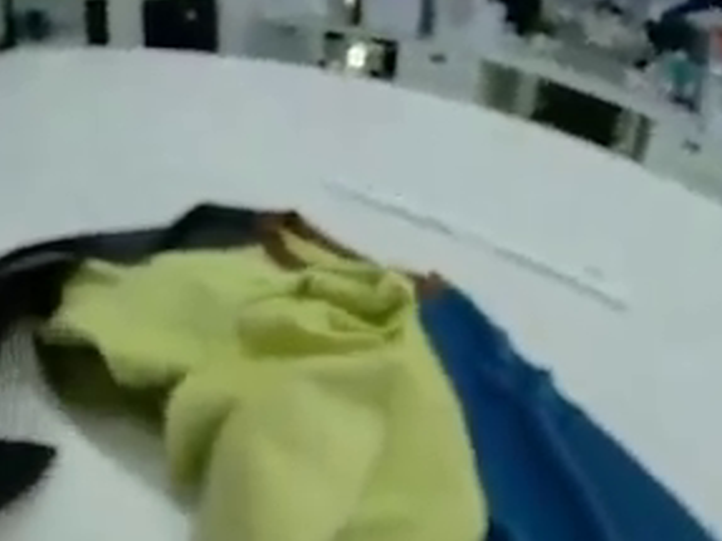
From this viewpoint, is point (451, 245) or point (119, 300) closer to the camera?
point (119, 300)

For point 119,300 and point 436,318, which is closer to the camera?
point 119,300

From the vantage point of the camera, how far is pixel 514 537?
0.20m

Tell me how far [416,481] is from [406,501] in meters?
0.01

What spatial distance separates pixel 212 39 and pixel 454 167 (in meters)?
2.26

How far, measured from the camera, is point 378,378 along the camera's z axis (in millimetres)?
225

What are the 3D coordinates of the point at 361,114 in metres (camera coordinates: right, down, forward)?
(0.009, -0.240, 0.798)

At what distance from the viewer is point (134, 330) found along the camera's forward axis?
0.729 ft

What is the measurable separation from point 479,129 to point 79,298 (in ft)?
2.37

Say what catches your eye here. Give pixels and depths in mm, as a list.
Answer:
- garment (313,401): 198 mm
- white table (212,149): 577 mm

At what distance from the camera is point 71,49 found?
1390 mm

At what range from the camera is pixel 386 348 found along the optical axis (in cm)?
23.5

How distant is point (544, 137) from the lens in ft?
2.91

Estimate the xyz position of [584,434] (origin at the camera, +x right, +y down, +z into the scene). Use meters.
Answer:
(0.131, 0.085, 0.270)

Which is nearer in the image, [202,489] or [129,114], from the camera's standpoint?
[202,489]

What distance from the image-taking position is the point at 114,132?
0.61 m

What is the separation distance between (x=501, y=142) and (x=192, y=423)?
2.341ft

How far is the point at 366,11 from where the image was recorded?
228.9cm
